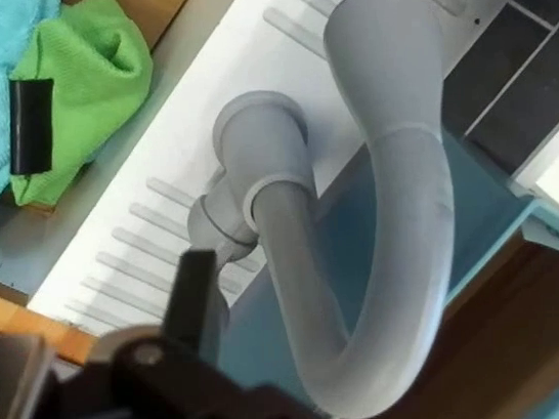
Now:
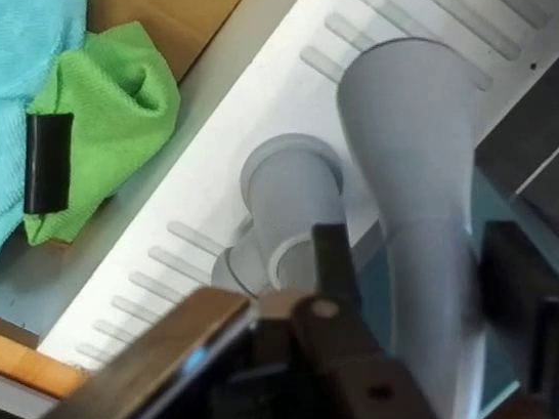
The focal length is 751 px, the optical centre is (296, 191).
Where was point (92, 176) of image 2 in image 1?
[73, 139]
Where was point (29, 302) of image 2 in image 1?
[15, 264]
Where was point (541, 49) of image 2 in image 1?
[483, 5]
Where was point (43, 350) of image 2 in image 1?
[33, 308]
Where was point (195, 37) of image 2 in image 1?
[163, 8]
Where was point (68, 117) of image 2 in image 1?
[48, 82]
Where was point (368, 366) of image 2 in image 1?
on the gripper
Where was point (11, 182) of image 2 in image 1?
out of view
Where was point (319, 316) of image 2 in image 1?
on the gripper
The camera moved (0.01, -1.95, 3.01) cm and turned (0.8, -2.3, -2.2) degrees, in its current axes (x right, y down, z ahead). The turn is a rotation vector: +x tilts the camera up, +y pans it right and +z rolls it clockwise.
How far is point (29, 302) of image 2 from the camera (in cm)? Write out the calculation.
Match in image 1: (15, 264)
Lens distortion: small
Without the rotation = (15, 264) rotated by (-0.8, 2.3, 2.2) degrees = (46, 263)
Parallax in y = 263 - 302 = -39 px
Pixels from centre = 263 - 191 = 72 px
Depth = (focal length * move down - pixels from centre * move ahead) / parallax = (751 * (-1.95) - 72 * 3.01) / (-39) = (-1464.45 - 216.72) / (-39) = -1681.17 / (-39) = 43.1 cm
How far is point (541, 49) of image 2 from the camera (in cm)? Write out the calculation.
Match in image 1: (483, 5)
Lens distortion: small
Without the rotation = (483, 5) rotated by (-0.8, 2.3, 2.2) degrees = (522, 22)
Parallax in y = 22 - 49 = -27 px
Pixels from centre = 22 - 191 = -169 px
Depth = (focal length * move down - pixels from centre * move ahead) / parallax = (751 * (-1.95) - (-169) * 3.01) / (-27) = (-1464.45 - (-508.69)) / (-27) = -955.76 / (-27) = 35.4 cm
